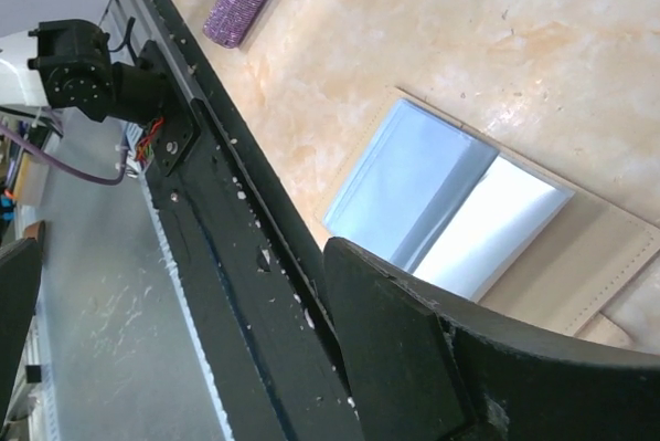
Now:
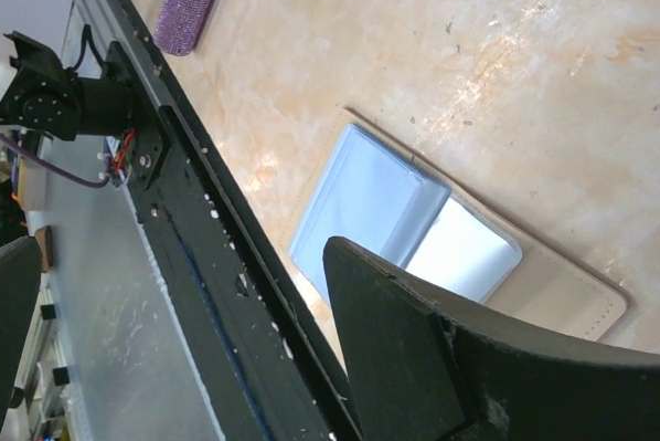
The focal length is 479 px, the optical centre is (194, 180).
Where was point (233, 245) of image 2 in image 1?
[259, 224]
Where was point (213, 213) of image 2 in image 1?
[240, 195]
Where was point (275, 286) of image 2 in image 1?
[297, 265]
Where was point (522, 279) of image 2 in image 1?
[565, 224]
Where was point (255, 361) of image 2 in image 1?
[271, 335]
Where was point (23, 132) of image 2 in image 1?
[33, 125]
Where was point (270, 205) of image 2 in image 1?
[305, 181]
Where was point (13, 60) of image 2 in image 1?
moved
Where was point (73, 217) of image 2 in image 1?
[74, 210]
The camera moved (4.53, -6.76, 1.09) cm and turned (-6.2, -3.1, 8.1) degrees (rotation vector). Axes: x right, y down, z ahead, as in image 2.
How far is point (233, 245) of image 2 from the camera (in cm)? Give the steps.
Same point in image 1: (259, 224)
Lens distortion: small
Corrected for the turn = (259, 224) rotated by (6.2, 3.1, -8.1) degrees = (287, 161)
Shift in y = 161 − 245 = -84 px
Pixels from centre = 161 − 180 = -19 px
Depth = (focal length × move down − pixels from centre × move ahead) ÷ shift = (479 × (-6.76) − (-19) × 1.09) ÷ (-84) = (-3238.04 − (-20.71)) ÷ (-84) = -3217.33 ÷ (-84) = 38.3 cm
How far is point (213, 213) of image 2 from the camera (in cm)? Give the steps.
Same point in image 1: (240, 195)
Lens distortion: small
Corrected for the turn = (240, 195) rotated by (6.2, 3.1, -8.1) degrees = (264, 135)
Shift in y = 135 − 213 = -78 px
Pixels from centre = 135 − 180 = -45 px
Depth = (focal length × move down − pixels from centre × move ahead) ÷ shift = (479 × (-6.76) − (-45) × 1.09) ÷ (-78) = (-3238.04 − (-49.05)) ÷ (-78) = -3188.99 ÷ (-78) = 40.9 cm
